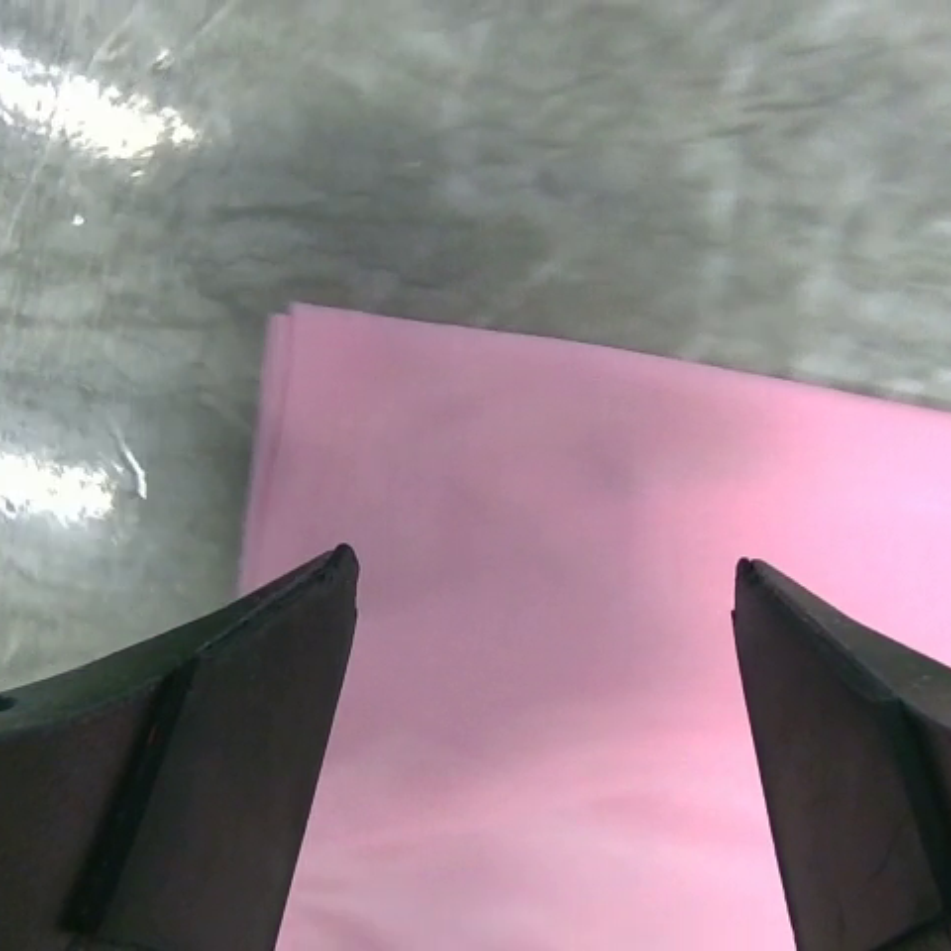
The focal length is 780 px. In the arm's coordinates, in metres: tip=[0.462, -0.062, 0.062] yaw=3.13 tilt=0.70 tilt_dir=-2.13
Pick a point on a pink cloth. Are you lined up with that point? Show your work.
Pink cloth: pixel (539, 781)
Spot straight below the gripper: (473, 499)
Gap right in the image ≈ 0.019 m
Gap up in the image ≈ -0.091 m
Image right, in the arm's axes = (cos(yaw), sin(yaw)) = (cos(3.13), sin(3.13)) = (-1.000, 0.012)
Image up, in the arm's axes = (-sin(yaw), cos(yaw)) = (-0.012, -1.000)
Move = gap right × image right + gap up × image up = 0.019 × (-1.000, 0.012) + (-0.091) × (-0.012, -1.000) = (-0.018, 0.091) m
Goal = tip + move = (0.462, -0.062) + (-0.018, 0.091) = (0.444, 0.029) m
Length of the move = √((-0.018)² + 0.091²) = 0.093 m
Lined up (within 0.02 m)? 0.093 ≥ 0.02, so no
